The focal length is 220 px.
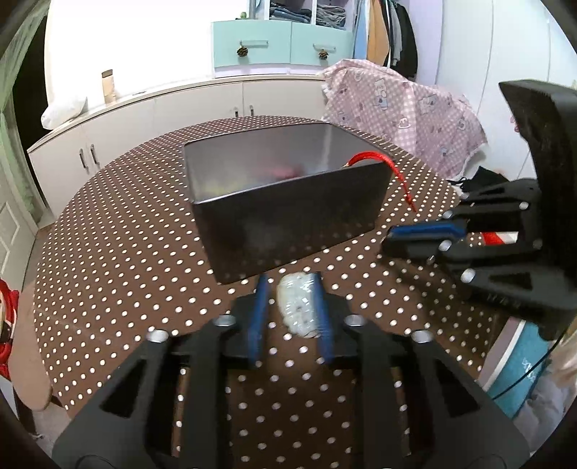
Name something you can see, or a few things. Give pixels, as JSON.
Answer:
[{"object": "white bracelet", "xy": [299, 307]}]

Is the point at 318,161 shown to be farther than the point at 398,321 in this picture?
Yes

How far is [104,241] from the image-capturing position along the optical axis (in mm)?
156

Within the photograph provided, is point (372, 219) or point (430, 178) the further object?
point (430, 178)

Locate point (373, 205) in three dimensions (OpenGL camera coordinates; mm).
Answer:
(64, 14, -162)

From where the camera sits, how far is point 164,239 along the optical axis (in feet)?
0.546

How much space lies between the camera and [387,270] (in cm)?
15.4

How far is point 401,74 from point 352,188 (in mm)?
1382

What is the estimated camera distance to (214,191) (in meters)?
0.194

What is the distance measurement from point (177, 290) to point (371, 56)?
4.266ft

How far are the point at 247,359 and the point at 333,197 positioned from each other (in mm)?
102

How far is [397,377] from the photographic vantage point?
93mm

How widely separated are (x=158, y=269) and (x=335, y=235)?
0.442 feet

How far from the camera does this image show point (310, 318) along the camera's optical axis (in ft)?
0.378

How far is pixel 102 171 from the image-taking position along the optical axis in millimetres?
263

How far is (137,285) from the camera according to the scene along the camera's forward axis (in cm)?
12.9

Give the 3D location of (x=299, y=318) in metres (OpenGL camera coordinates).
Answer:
(0.005, -0.053, -0.116)

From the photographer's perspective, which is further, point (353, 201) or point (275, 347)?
point (353, 201)
